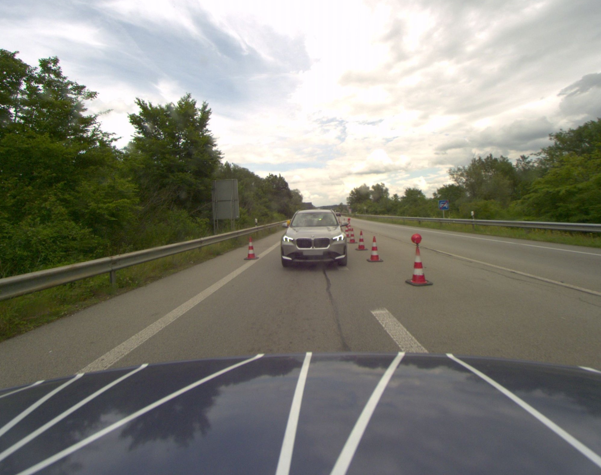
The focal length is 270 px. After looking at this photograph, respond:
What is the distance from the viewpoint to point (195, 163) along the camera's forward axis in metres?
15.6

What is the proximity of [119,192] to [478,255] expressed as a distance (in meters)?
12.2

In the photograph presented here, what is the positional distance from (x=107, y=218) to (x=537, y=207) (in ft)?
79.0

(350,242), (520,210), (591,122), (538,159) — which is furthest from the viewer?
(591,122)

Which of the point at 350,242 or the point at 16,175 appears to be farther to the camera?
the point at 350,242

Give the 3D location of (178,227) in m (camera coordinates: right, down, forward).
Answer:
(-6.07, -0.53, 13.99)

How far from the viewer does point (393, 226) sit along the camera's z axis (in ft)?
83.7

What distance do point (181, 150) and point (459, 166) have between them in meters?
44.4

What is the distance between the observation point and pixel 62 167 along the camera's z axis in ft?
27.7

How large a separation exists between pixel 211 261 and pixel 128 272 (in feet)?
11.9

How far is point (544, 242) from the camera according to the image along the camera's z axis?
11171mm

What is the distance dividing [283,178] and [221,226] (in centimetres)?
3562

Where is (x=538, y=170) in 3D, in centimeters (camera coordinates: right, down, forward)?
(4557, -1273, 4971)

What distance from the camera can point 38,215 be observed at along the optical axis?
23.6ft

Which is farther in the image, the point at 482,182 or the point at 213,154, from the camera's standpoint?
the point at 482,182

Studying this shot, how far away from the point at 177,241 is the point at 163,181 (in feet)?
13.8

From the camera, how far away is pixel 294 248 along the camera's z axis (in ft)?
22.9

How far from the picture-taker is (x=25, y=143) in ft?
26.4

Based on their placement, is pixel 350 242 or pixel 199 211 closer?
pixel 350 242

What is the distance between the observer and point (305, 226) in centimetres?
922

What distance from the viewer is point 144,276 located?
6880 millimetres

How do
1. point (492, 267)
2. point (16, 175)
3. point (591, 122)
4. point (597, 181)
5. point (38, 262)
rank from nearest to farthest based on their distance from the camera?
1. point (38, 262)
2. point (492, 267)
3. point (16, 175)
4. point (597, 181)
5. point (591, 122)

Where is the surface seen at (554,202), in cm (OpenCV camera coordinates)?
(1491, -208, 1540)
